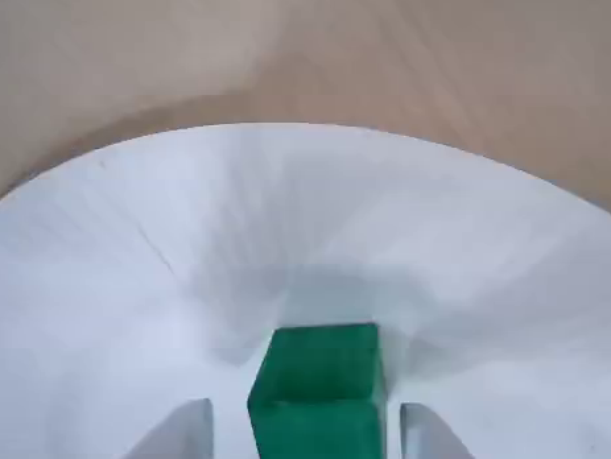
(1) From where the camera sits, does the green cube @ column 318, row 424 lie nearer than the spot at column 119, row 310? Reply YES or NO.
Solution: YES
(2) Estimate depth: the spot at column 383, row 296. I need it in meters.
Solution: I'd estimate 0.088 meters.
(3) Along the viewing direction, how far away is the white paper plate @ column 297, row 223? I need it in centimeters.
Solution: Estimated at 8.1 centimeters.
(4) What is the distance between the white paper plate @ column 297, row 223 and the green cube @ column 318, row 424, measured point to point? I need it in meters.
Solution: About 0.034 meters apart.
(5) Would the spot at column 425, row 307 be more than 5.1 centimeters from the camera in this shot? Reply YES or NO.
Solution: YES
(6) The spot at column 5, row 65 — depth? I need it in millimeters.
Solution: 79 millimeters, roughly.
